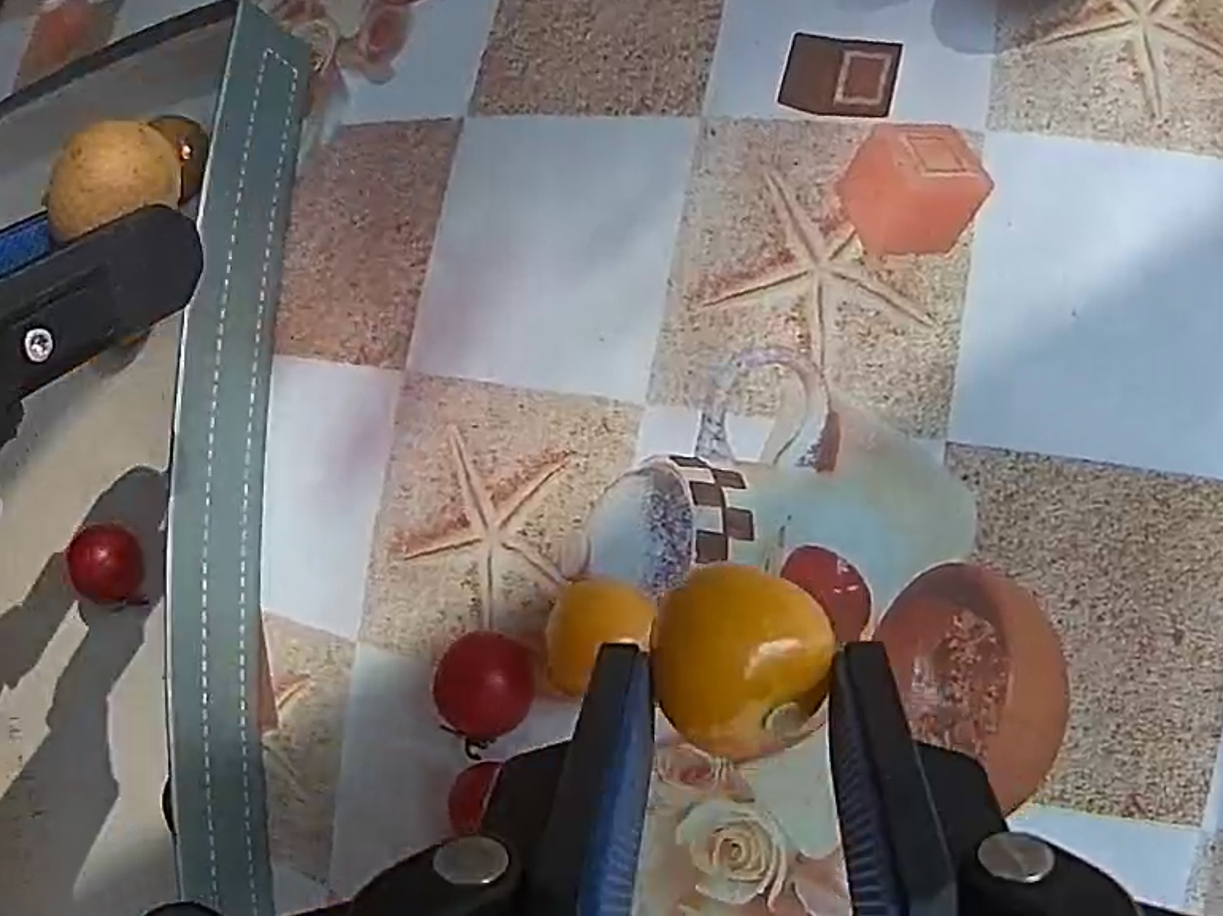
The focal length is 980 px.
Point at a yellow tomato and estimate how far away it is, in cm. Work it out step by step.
Position in the image: (596, 610)
Edges: (545, 660), (640, 593)
Apparent size = √((640 - 545)² + (660 - 593)²) = 116 px
Actual size ≈ 2.2 cm
Distance = focal length × actual size / apparent size = 980 × 2.2 / 116 = 18.6 cm
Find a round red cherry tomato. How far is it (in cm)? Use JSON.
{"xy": [482, 681], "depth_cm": 18.7}
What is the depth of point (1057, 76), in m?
0.189
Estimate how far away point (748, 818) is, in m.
0.185
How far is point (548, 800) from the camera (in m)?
0.092
